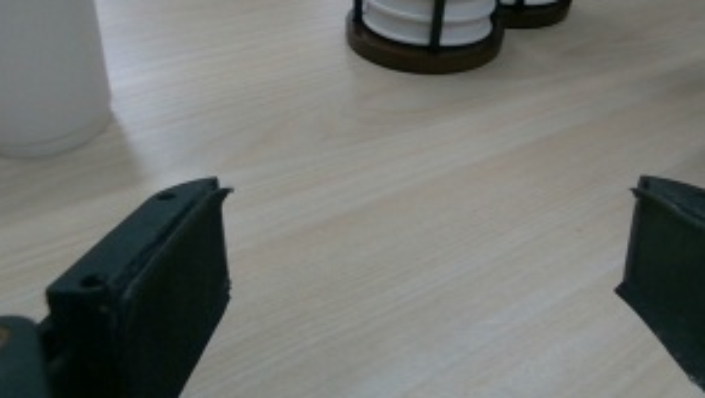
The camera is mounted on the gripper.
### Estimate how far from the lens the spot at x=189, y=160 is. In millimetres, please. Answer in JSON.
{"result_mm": 249}

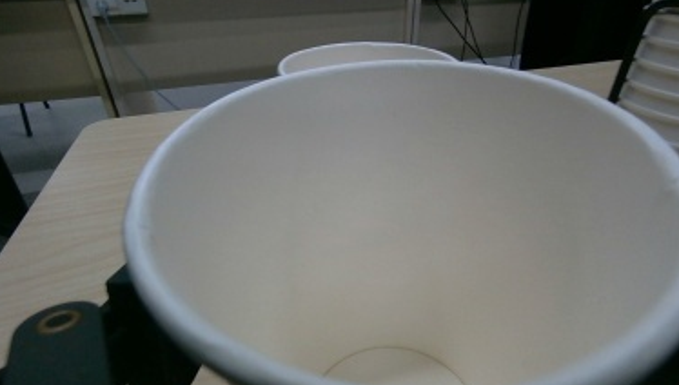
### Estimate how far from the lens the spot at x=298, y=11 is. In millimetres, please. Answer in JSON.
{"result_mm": 1568}

